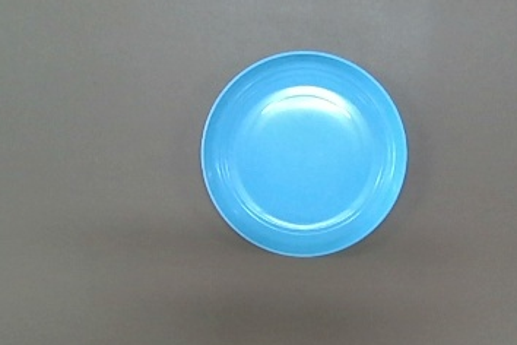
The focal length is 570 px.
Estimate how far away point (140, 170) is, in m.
0.567
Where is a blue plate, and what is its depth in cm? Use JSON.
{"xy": [305, 143], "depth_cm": 56.1}
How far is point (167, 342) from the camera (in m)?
0.597
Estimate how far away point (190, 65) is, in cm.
55.1
